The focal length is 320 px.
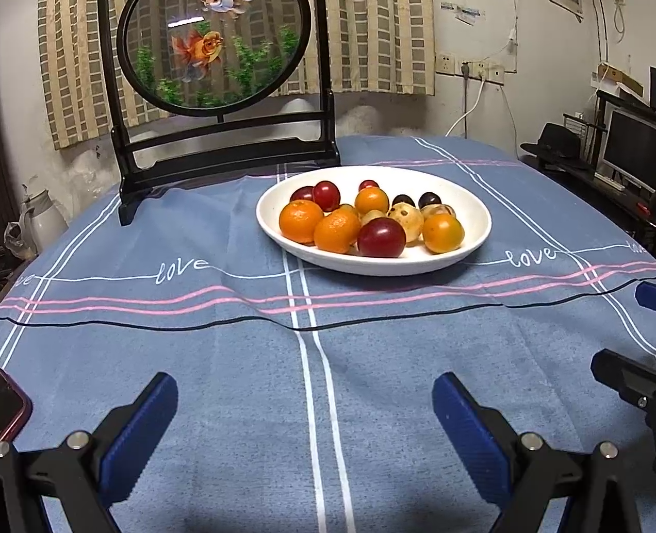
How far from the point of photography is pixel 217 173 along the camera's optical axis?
1.593 ft

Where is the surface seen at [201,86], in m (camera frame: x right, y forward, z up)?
(-0.188, 0.406, 0.282)

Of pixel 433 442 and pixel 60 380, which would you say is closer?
pixel 433 442

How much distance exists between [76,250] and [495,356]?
486 millimetres

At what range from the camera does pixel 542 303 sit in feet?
0.780

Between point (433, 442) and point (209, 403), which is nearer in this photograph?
point (433, 442)

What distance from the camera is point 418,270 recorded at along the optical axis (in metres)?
0.251

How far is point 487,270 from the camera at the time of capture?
279 mm

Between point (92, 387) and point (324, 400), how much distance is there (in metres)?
0.170

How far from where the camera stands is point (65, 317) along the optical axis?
0.228 meters

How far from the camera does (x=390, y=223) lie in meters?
0.264

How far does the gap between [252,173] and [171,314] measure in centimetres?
34.3

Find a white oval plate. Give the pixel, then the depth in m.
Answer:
(477, 204), 0.338 m

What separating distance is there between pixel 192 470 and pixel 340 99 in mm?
1177

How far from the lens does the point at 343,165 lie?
0.525 m

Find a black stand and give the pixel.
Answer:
(222,148)

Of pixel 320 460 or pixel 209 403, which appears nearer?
pixel 320 460

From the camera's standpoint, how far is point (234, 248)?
0.323 meters

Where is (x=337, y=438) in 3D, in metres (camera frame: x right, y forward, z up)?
(0.006, 0.158, -0.095)
